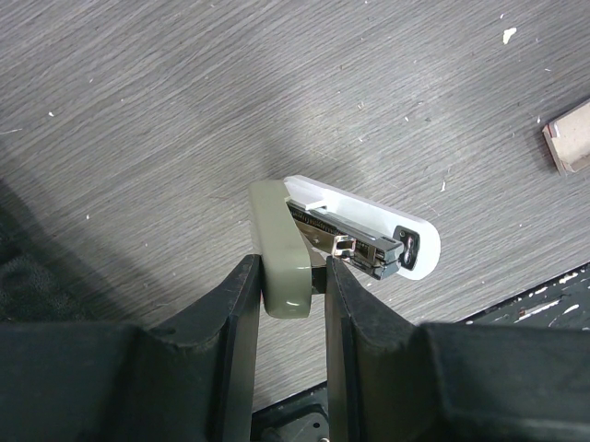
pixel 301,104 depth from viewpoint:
0.244 m
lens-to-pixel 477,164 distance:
0.261 m
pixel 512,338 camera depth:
0.034 m
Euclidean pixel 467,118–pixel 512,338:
0.253 m
